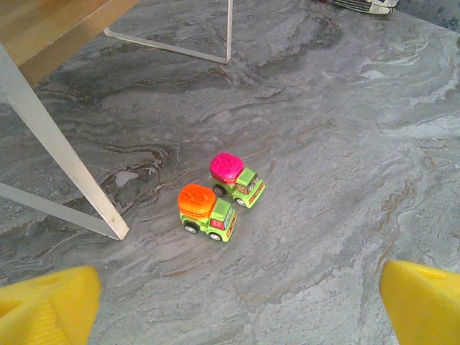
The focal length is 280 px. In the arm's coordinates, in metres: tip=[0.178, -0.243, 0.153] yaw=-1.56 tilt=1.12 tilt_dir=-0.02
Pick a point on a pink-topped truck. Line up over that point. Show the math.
Pink-topped truck: at (236, 179)
Where the gripper would land: (226, 342)
Offset right in the image ~ 0.006 m
Offset up in the image ~ 0.122 m
Image right, in the arm's axes = (cos(yaw), sin(yaw)) = (cos(-1.56), sin(-1.56)) = (0.011, -1.000)
Image up, in the arm's axes = (-sin(yaw), cos(yaw)) = (1.000, 0.011)
Move = offset right * image right + offset up * image up = 0.006 * (0.011, -1.000) + 0.122 * (1.000, 0.011) = (0.122, -0.005) m
Target = tip + move = (0.178, -0.243) + (0.122, -0.005) = (0.300, -0.248) m
Length of the move = sqrt(0.122**2 + (-0.005)**2) = 0.122 m
Lined up before moving (within 0.02 m)? 0.122 >= 0.02, so no
